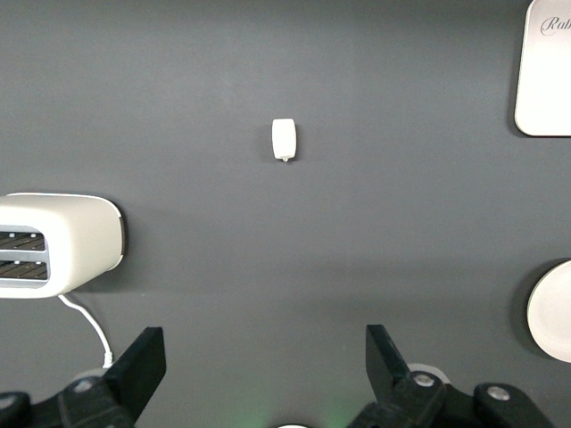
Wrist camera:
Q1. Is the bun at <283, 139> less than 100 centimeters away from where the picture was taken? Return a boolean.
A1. True

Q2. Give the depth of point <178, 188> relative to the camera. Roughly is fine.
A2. It's about 61 centimeters away.

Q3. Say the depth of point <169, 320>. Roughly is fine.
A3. Somewhere near 65 centimeters.

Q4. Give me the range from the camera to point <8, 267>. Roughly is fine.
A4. Somewhere near 49 centimeters.

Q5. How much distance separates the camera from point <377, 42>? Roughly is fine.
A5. 56 centimeters from the camera.

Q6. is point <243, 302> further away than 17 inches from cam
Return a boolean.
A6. True

